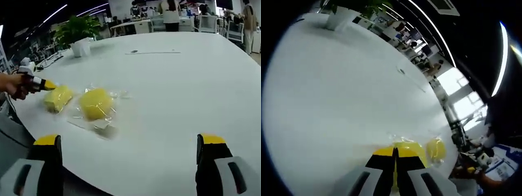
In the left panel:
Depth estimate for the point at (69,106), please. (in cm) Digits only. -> 33.3
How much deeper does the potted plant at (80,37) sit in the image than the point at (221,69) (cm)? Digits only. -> 36.9
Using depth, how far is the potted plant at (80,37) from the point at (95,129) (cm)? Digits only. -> 72.2
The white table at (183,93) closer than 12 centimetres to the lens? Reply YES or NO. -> NO.
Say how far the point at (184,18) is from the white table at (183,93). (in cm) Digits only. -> 295.3
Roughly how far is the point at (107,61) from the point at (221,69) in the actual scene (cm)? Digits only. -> 52.2
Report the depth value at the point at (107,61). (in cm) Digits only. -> 56.2
